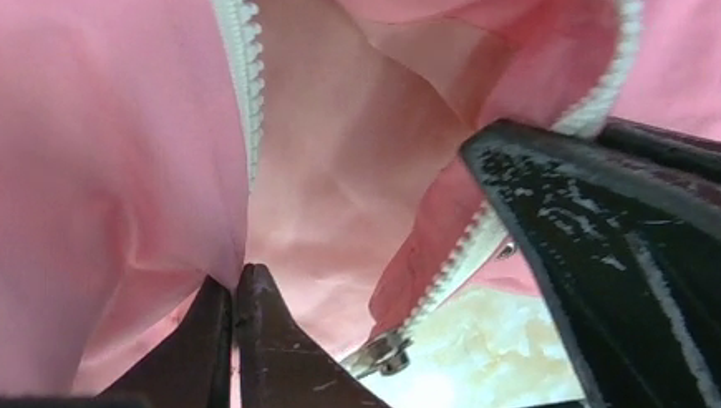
So how far away from us is point (509, 398) in this picture, in inches? No need to be exact.

Approx. 13 inches.

Point (557, 171): more than 10 inches from the lens or not? Write 1 for yes and 0 for no.

0

hey which is further back, point (587, 34) or point (330, 309)

Point (330, 309).

Compare the depth of point (448, 257) and point (5, 95); which is closer to the camera?

Point (5, 95).

Between point (509, 398) and point (557, 171), how far is it, in inches? No need to be exact.

Approx. 9 inches.

is point (405, 97) closer than 6 inches to the camera
Write 1 for yes and 0 for no.

0

Compute the norm of the vector from point (5, 95) to point (330, 309). I need it in inches. No need to be exact.

Approx. 6 inches.

how far apart point (587, 34) and point (405, 97)
I need it in inches. No need to be exact.

Approx. 3 inches.

